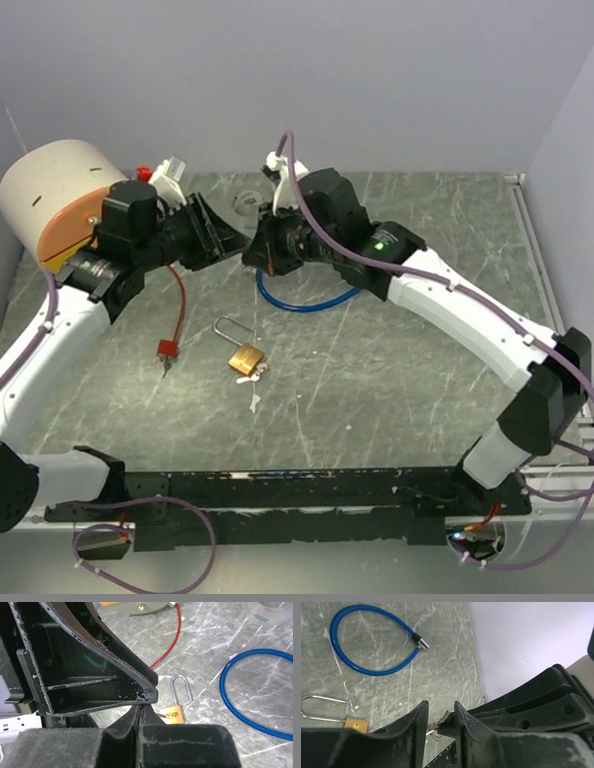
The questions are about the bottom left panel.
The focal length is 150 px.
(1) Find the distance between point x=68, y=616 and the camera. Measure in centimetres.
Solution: 9.1
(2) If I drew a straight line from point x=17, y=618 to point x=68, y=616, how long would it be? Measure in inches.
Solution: 1.0
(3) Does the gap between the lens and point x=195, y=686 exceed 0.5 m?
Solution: No
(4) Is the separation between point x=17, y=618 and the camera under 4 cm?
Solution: No
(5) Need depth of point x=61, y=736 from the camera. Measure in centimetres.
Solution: 3.3
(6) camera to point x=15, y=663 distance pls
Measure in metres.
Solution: 0.090
